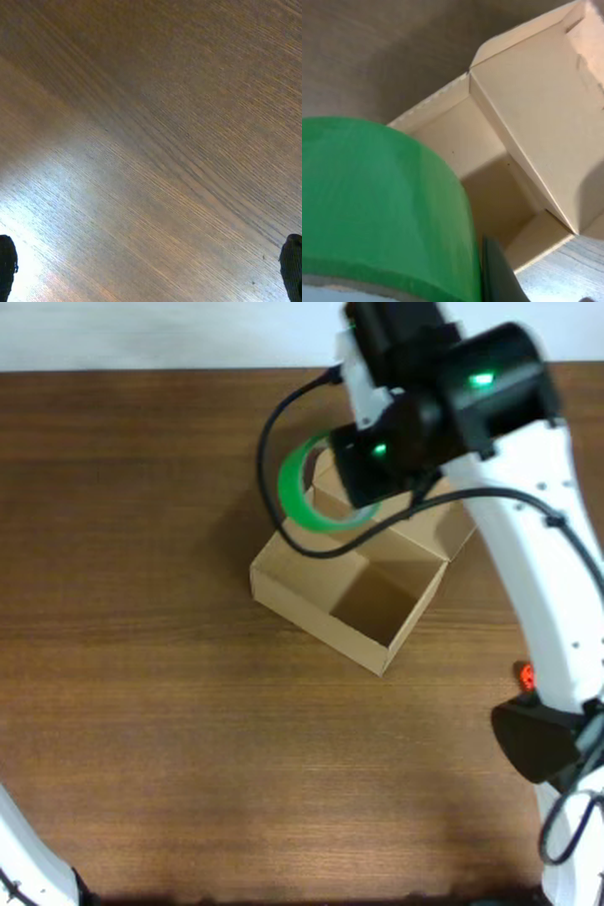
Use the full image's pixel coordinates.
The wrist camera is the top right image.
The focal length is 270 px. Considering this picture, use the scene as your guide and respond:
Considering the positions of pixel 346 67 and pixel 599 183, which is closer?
pixel 599 183

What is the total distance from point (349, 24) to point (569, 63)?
0.942ft

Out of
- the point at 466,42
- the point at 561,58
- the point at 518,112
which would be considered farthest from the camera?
the point at 466,42

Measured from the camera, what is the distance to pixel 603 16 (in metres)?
0.34

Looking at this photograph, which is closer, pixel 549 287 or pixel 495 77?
pixel 495 77

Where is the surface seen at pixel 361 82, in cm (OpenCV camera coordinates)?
(-12.2, -9.2, 37.1)

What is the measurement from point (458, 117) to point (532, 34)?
0.14m

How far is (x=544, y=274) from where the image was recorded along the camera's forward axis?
35.9 centimetres

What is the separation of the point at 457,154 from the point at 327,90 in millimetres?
195

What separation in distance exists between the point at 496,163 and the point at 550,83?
0.417 ft

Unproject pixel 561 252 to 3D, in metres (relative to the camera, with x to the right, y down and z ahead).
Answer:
(0.146, 0.137, 0.356)

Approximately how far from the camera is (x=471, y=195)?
363 mm

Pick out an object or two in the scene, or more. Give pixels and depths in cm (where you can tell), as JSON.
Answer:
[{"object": "open box", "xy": [480, 159], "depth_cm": 36.0}, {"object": "green roll", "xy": [331, 211]}]

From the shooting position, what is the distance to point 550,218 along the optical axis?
318 mm

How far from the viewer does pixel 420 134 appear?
36.7 centimetres

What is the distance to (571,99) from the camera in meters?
0.28

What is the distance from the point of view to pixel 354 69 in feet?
1.22

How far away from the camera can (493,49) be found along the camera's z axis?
10.28 inches
